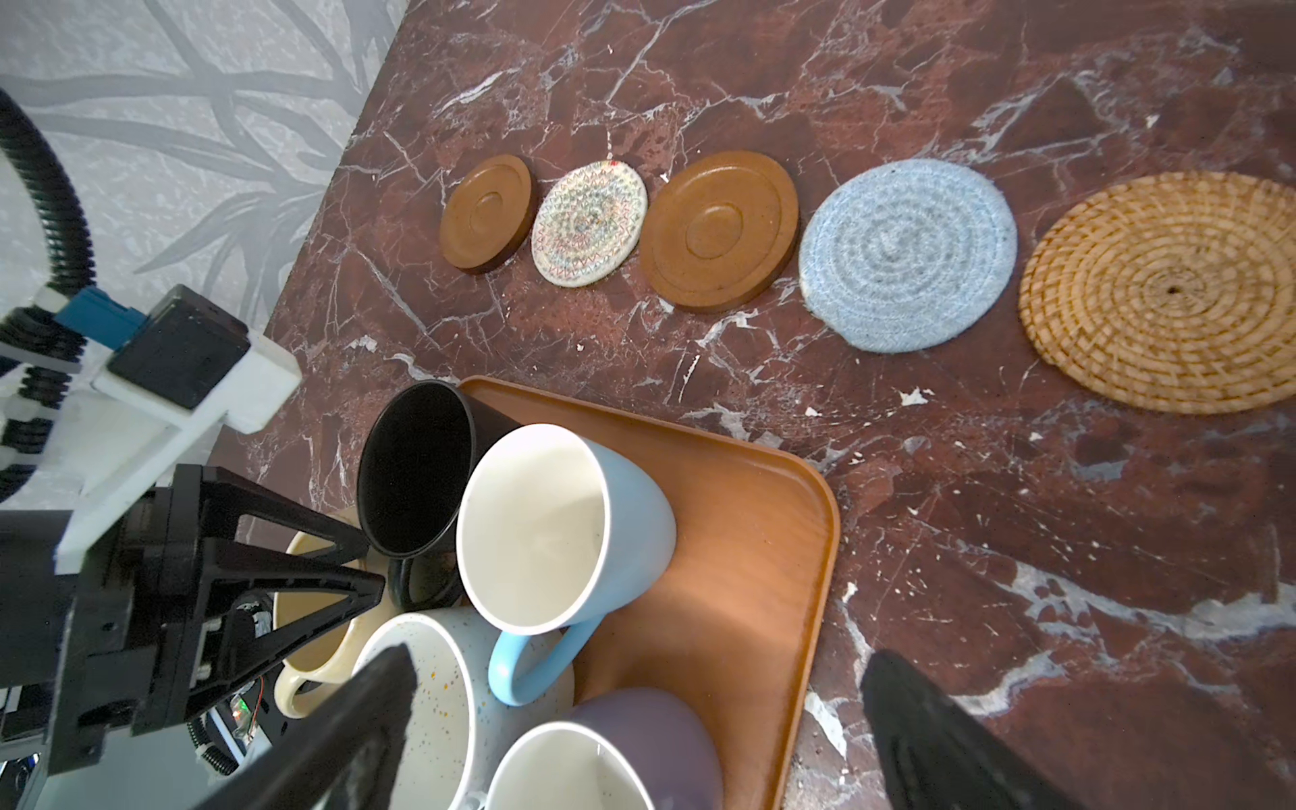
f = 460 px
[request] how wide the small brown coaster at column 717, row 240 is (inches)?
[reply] I'd put it at 4.2 in.
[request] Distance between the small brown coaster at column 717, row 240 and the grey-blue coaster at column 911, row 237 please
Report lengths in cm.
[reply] 11.3 cm
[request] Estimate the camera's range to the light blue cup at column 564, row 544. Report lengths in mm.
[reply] I'd estimate 268 mm.
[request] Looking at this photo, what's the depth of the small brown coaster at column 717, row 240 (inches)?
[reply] 12.1 in.
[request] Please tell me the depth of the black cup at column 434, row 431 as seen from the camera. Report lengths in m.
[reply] About 0.278 m.
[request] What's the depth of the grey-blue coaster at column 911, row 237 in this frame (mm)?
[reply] 252 mm from the camera.
